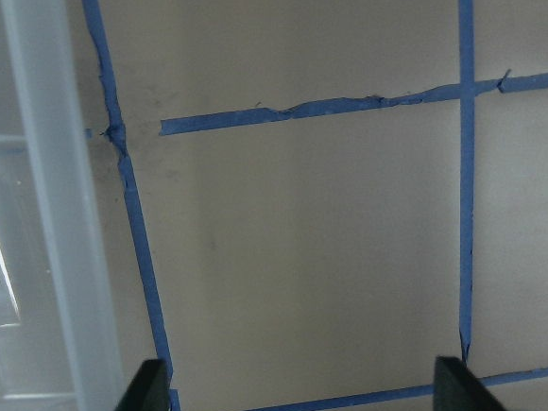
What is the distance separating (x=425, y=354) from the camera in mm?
363

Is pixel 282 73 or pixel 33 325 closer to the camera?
pixel 282 73

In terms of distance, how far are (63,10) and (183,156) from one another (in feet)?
0.383

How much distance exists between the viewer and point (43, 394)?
1.138 feet

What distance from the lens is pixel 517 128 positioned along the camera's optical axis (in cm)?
31.8

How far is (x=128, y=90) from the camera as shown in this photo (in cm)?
29.1

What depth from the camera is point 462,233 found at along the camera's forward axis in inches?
13.26

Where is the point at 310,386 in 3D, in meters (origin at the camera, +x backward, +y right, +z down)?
(-0.364, 0.030, 0.151)

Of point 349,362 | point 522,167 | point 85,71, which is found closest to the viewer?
point 85,71

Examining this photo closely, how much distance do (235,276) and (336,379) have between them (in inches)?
4.93

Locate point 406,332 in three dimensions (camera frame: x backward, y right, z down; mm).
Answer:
(-356, 107, 102)

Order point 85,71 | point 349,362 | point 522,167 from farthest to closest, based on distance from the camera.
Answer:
point 349,362
point 522,167
point 85,71

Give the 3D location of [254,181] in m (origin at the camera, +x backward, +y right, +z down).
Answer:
(-0.314, -0.014, -0.017)

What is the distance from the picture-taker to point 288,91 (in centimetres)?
29.9

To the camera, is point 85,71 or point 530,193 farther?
point 530,193

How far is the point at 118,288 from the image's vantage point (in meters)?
0.328

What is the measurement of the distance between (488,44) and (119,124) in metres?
0.256

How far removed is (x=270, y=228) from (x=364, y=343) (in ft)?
0.412

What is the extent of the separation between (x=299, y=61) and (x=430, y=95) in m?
0.094

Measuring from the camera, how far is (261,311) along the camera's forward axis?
34.2 centimetres

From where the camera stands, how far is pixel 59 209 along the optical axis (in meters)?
0.308

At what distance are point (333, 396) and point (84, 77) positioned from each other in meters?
0.310

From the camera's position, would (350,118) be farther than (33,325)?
No
